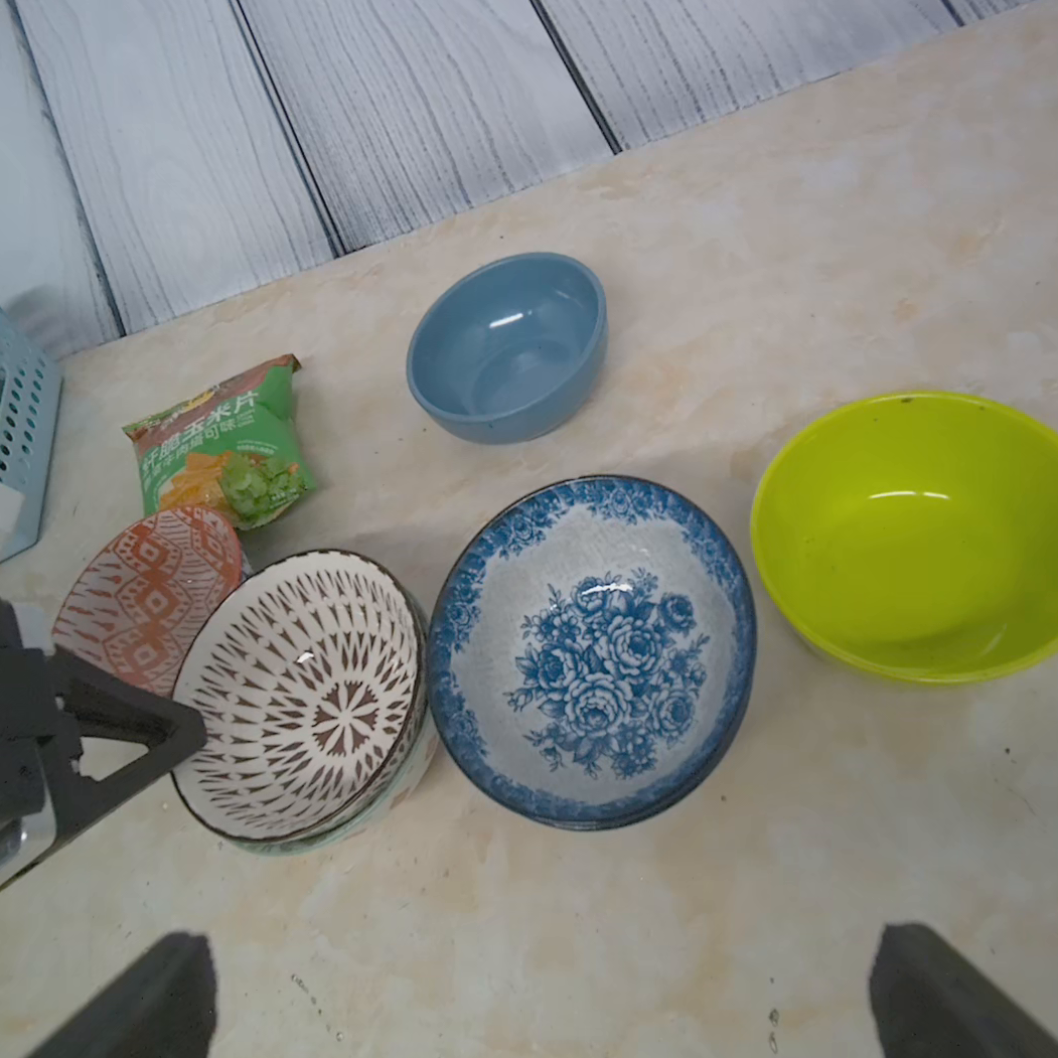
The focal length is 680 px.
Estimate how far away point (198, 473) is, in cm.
39.5
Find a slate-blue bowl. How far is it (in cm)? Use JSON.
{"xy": [511, 339], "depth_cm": 40.5}
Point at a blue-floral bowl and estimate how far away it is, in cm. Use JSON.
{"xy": [591, 633], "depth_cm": 27.5}
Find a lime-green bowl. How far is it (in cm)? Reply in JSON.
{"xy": [934, 537], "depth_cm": 27.3}
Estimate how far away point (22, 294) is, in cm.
57.2
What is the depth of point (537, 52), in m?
0.450
